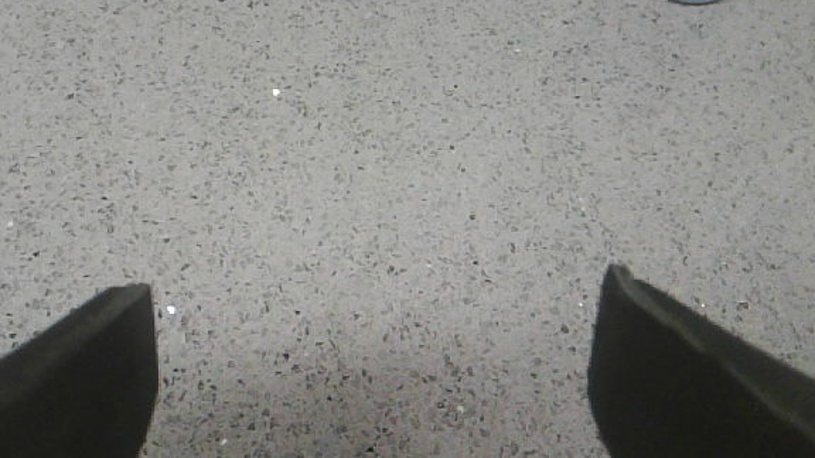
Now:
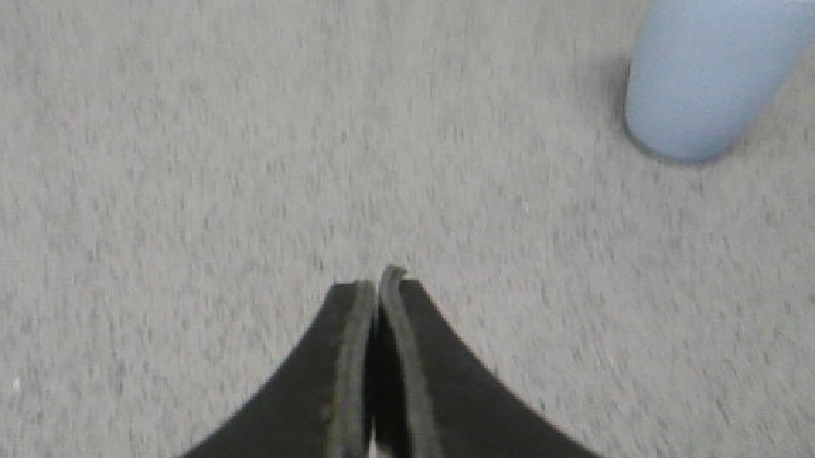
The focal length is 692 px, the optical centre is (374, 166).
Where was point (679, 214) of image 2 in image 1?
[673, 59]
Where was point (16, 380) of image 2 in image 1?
[10, 221]
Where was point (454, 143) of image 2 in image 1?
out of view
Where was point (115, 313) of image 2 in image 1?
[101, 156]
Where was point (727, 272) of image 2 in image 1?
[712, 120]
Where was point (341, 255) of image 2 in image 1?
[325, 100]
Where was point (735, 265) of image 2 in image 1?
[720, 113]
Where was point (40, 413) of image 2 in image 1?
[37, 252]
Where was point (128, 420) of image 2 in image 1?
[121, 259]
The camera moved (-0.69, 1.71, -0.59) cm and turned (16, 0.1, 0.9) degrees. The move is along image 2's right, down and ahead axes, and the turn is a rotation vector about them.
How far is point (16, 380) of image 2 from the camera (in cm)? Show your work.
In image 1: (10, 221)
Lens distortion: small
Corrected for the turn = (10, 221) rotated by (-16, -0.1, -0.9) degrees = (-13, 432)
Shift in y = 432 − 380 = 52 px
Pixels from centre = 432 − 166 = 266 px
Depth = (focal length × move down − pixels from centre × move ahead) ÷ shift = (692 × 1.71 − 266 × (-0.59)) ÷ 52 = (1183.32 − (-156.94)) ÷ 52 = 1340.26 ÷ 52 = 25.8 cm
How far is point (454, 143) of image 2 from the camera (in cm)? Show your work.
In image 1: out of view, so can't triangulate
Estimated depth ≈ 36.3 cm
